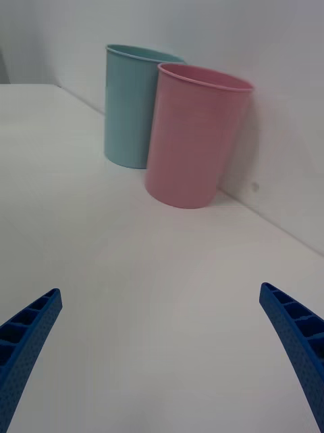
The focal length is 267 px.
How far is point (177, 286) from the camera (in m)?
0.36
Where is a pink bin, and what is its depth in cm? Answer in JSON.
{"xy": [193, 136], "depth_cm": 42.9}
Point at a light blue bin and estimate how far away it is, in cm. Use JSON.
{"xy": [128, 109], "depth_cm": 51.9}
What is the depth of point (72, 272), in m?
0.35
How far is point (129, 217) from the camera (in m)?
0.46
